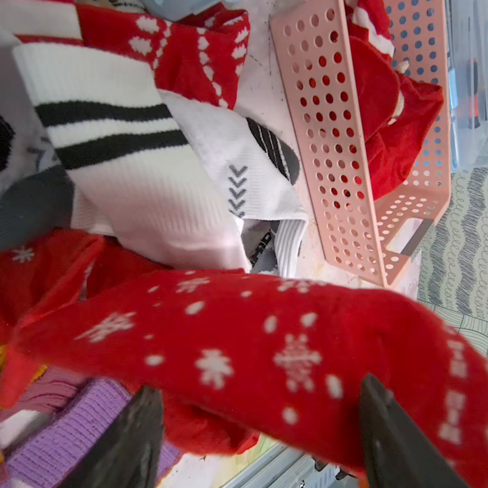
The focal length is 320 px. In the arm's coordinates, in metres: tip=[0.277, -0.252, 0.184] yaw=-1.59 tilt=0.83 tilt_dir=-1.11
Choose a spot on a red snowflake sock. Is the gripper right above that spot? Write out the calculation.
Red snowflake sock: pixel (266, 348)
Where the gripper would land: (261, 396)
Gap right in the image ≈ 0.006 m
Gap up in the image ≈ 0.010 m
Image right, in the arm's axes = (cos(yaw), sin(yaw)) = (cos(-1.59), sin(-1.59)) = (-0.019, -1.000)
Image up, in the arm's axes = (-sin(yaw), cos(yaw)) = (1.000, -0.019)
Move = gap right * image right + gap up * image up = 0.006 * (-0.019, -1.000) + 0.010 * (1.000, -0.019) = (0.010, -0.006) m
New position = tip + move = (0.277, -0.252) + (0.010, -0.006) = (0.287, -0.258) m
Length of the move = sqrt(0.010^2 + (-0.006)^2) = 0.012 m
Lined up (within 0.02 m)? 0.012 < 0.02, so yes
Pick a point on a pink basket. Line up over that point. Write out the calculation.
Pink basket: pixel (358, 221)
Where the gripper would land: (261, 396)
Gap right in the image ≈ 0.235 m
Gap up in the image ≈ 0.017 m
Image right, in the arm's axes = (cos(yaw), sin(yaw)) = (cos(-1.59), sin(-1.59)) = (-0.019, -1.000)
Image up, in the arm's axes = (-sin(yaw), cos(yaw)) = (1.000, -0.019)
Move = gap right * image right + gap up * image up = 0.235 * (-0.019, -1.000) + 0.017 * (1.000, -0.019) = (0.013, -0.235) m
New position = tip + move = (0.277, -0.252) + (0.013, -0.235) = (0.290, -0.487) m
Length of the move = sqrt(0.013^2 + (-0.235)^2) = 0.235 m
Lined up before moving (within 0.02 m)? 0.235 >= 0.02, so no
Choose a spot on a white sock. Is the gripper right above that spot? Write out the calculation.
White sock: pixel (126, 156)
Where the gripper would land: (261, 396)
Gap right in the image ≈ 0.001 m
Gap up in the image ≈ 0.070 m
Image right, in the arm's axes = (cos(yaw), sin(yaw)) = (cos(-1.59), sin(-1.59)) = (-0.019, -1.000)
Image up, in the arm's axes = (-sin(yaw), cos(yaw)) = (1.000, -0.019)
Move = gap right * image right + gap up * image up = 0.001 * (-0.019, -1.000) + 0.070 * (1.000, -0.019) = (0.070, -0.002) m
New position = tip + move = (0.277, -0.252) + (0.070, -0.002) = (0.347, -0.254) m
Length of the move = sqrt(0.070^2 + (-0.002)^2) = 0.070 m
Lined up (within 0.02 m)? 0.070 >= 0.02, so no
